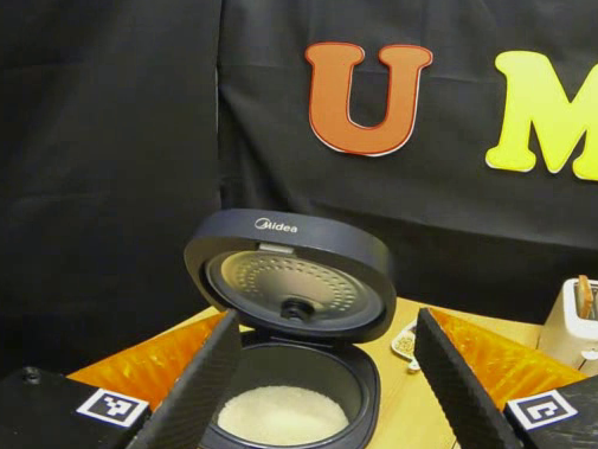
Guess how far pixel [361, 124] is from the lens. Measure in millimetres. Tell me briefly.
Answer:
The z-distance from the camera to pixel [361, 124] is 811 millimetres.
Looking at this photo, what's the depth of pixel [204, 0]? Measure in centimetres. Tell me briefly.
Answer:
The camera is separated from pixel [204, 0] by 79.5 centimetres.
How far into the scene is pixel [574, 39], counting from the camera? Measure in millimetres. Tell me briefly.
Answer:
The depth of pixel [574, 39] is 521 millimetres.
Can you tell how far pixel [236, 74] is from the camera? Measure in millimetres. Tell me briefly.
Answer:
From the lens, pixel [236, 74] is about 891 millimetres away.
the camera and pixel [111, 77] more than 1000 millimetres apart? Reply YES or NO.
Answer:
NO.
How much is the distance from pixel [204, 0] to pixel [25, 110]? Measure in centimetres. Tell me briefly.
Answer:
The distance separating pixel [204, 0] and pixel [25, 110] is roughly 55.3 centimetres.
